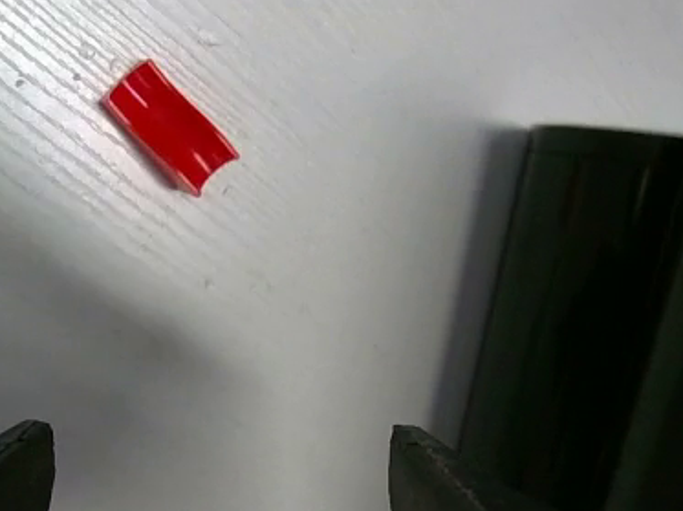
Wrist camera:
- lateral correction for the small red lego: Left
- forward reach from fingertips to the small red lego: 85mm
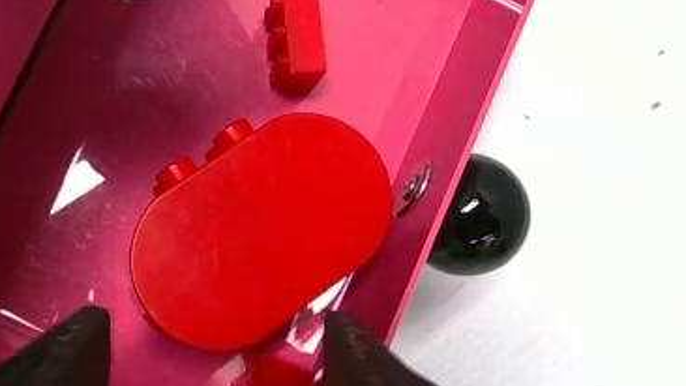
- lateral correction for the open pink drawer at pixel column 507, row 12: Right
- forward reach from fingertips to the open pink drawer at pixel column 507, row 12: 73mm
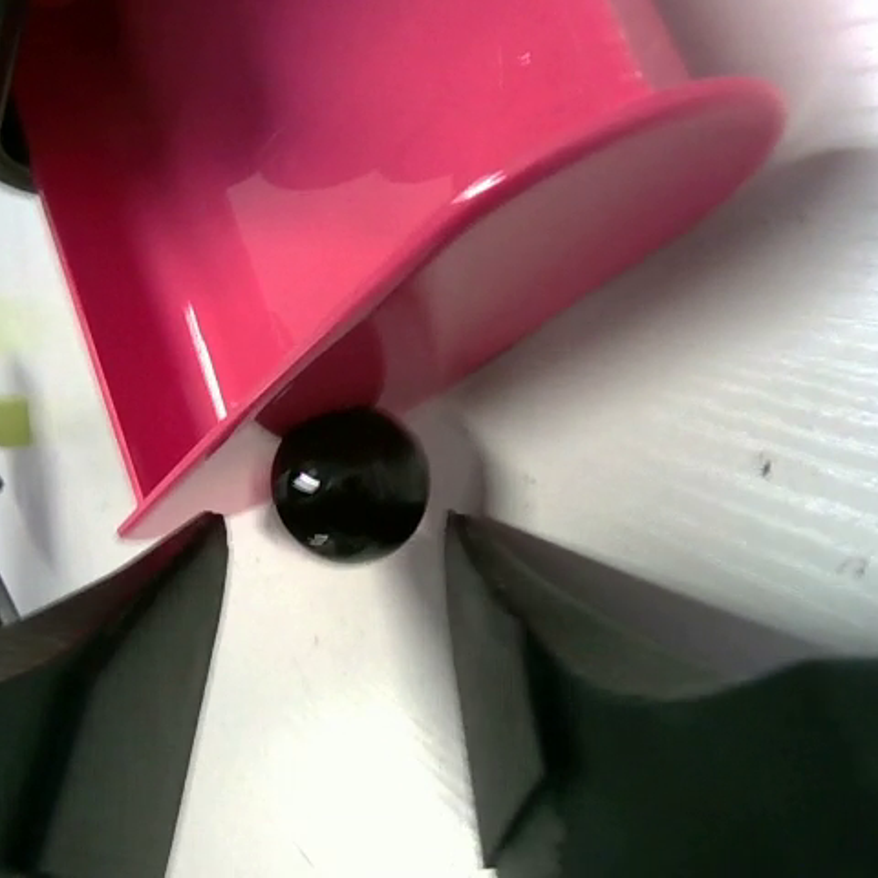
- forward reach from fingertips to the pink drawer at pixel column 330, row 183: 65mm
